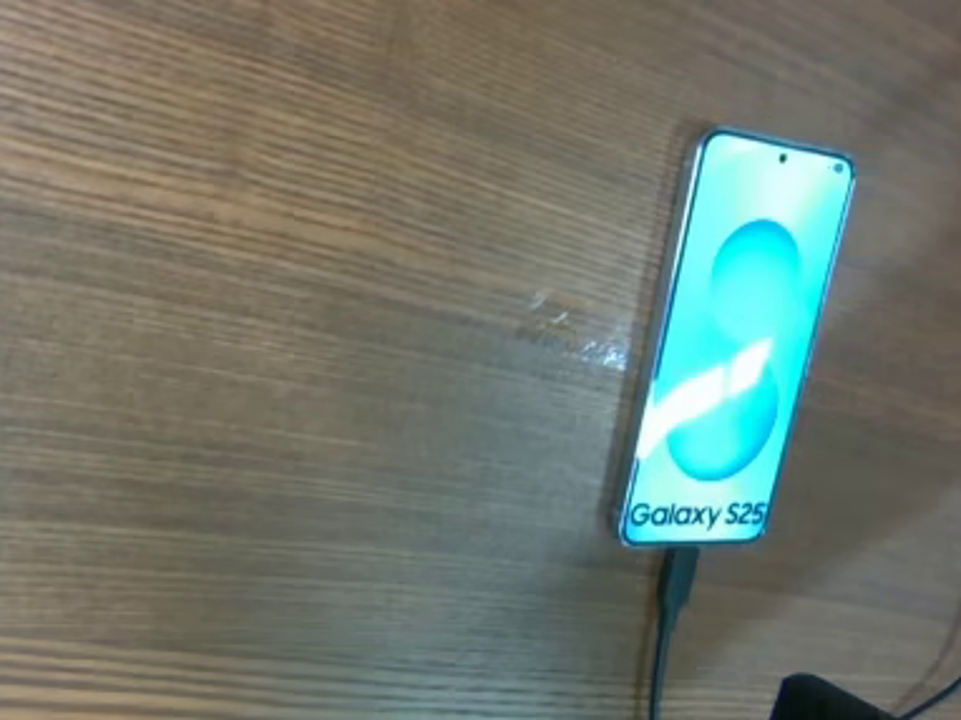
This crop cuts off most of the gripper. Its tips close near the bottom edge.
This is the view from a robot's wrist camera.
Input: Which gripper-frame move puts the fingers right at the phone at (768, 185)? Answer in mm. Digits only. Positive means left and down and forward.
Output: -132, -26, +211
